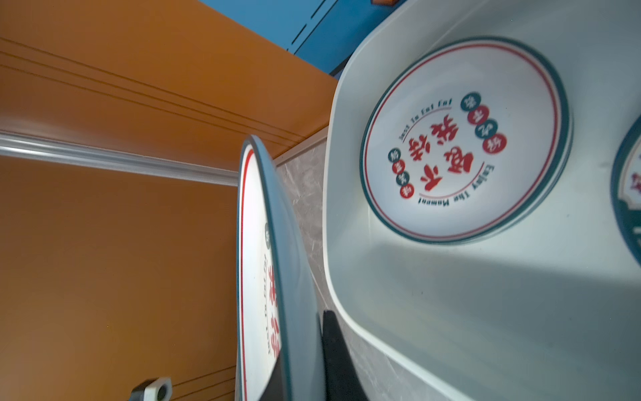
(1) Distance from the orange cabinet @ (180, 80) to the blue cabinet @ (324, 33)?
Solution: 24.7 cm
